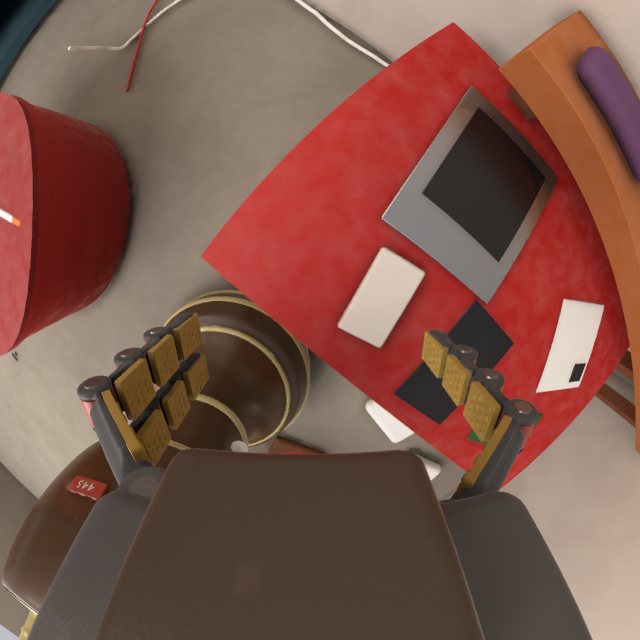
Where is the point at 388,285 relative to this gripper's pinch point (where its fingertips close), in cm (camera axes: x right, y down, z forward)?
(10.6, -6.6, 25.3)

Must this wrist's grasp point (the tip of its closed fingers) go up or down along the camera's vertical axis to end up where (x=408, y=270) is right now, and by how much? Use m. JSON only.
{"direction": "up", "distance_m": 0.089}

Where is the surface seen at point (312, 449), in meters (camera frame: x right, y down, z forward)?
(-0.031, 0.541, 1.134)

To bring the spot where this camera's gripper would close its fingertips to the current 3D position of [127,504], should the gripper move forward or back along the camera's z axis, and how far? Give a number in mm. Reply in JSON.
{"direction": "back", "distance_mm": 129}

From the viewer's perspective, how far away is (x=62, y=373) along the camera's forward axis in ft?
3.332

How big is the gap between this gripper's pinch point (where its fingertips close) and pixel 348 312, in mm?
270

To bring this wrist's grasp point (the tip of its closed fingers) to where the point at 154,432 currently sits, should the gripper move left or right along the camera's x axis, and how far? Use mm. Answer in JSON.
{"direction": "left", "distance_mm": 67}

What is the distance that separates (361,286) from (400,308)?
0.231 feet

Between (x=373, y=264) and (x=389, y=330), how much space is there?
0.349ft

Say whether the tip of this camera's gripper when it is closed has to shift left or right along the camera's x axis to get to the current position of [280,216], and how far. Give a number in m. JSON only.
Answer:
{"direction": "left", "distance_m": 0.052}

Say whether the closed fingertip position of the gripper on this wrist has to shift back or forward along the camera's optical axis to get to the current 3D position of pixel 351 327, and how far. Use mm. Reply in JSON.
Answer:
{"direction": "forward", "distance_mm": 272}

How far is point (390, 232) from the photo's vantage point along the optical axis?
1.344 ft

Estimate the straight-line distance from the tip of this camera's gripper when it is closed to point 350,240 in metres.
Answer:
0.281

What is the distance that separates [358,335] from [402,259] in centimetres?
13.3

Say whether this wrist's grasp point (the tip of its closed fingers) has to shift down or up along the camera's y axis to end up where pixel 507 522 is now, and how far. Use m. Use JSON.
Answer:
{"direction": "down", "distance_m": 0.021}

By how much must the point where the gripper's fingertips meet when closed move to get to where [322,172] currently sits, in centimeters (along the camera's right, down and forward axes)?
(0.8, -22.6, 21.1)

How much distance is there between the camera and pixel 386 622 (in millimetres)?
13

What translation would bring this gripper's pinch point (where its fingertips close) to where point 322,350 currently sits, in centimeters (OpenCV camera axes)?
(0.8, 3.4, 29.7)

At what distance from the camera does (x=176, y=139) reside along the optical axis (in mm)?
757

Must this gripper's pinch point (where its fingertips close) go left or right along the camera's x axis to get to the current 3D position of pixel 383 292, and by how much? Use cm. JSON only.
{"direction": "right", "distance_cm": 9.9}
